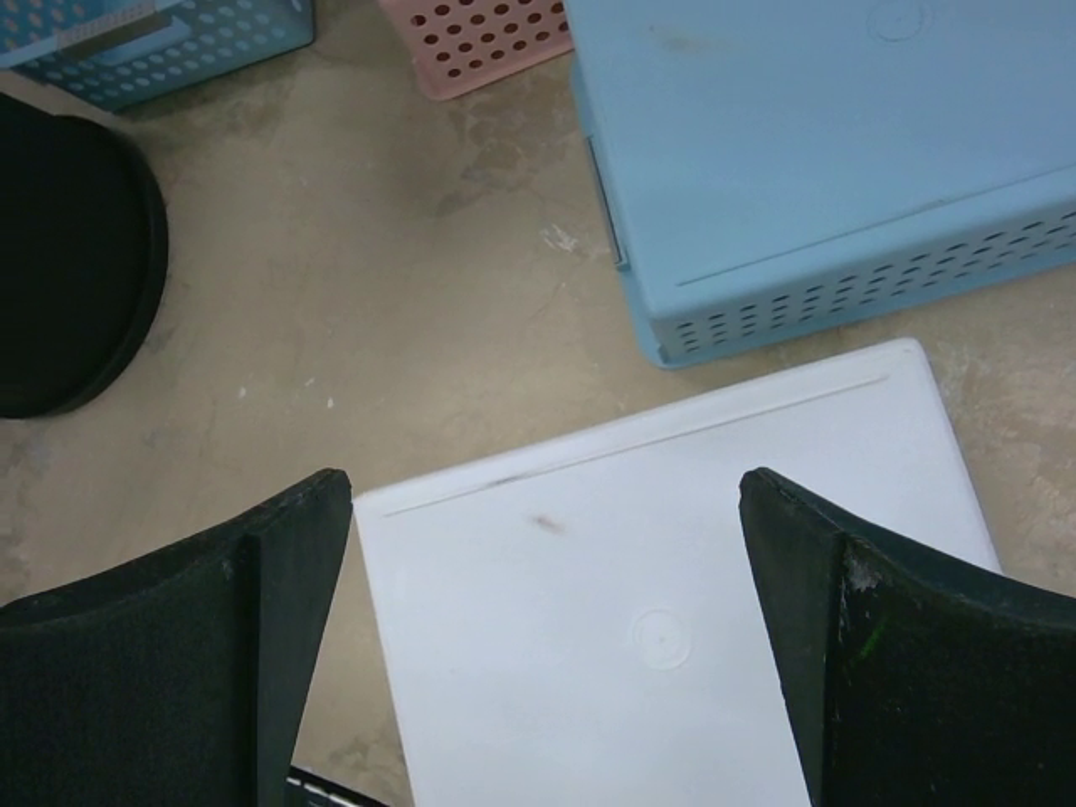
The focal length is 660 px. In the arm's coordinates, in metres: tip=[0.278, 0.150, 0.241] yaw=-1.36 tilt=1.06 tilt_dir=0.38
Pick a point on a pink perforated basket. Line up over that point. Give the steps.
Pink perforated basket: at (468, 42)
Going straight down, the gripper lands at: (644, 494)
Offset right in the picture ≈ -0.103 m
Offset up in the picture ≈ 0.268 m
Picture right, in the arm's axes = (cos(yaw), sin(yaw)) = (cos(-1.36), sin(-1.36)) = (0.209, -0.978)
Picture up, in the arm's axes = (-sin(yaw), cos(yaw)) = (0.978, 0.209)
Move = offset right * picture right + offset up * picture up = -0.103 * (0.209, -0.978) + 0.268 * (0.978, 0.209) = (0.241, 0.157) m
Goal = tip + move = (0.278, 0.150) + (0.241, 0.157) = (0.519, 0.307) m
Length of the move = sqrt(0.241^2 + 0.157^2) = 0.288 m
Lined up before the move (within 0.02 m)? 0.288 >= 0.02, so no
